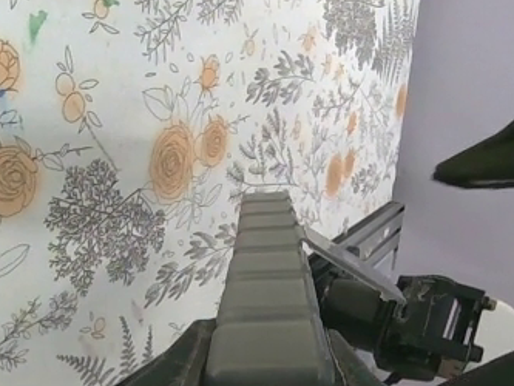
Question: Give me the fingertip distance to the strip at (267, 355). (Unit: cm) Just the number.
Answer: 3.8

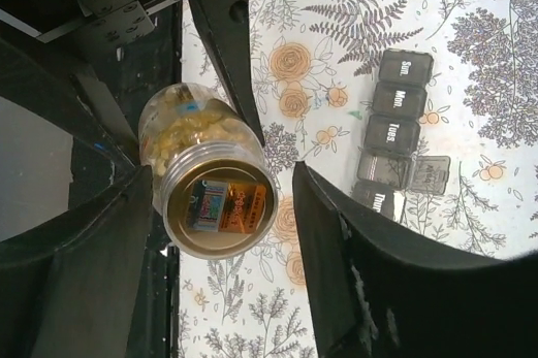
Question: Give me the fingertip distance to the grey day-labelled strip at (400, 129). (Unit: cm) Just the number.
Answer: 22.1

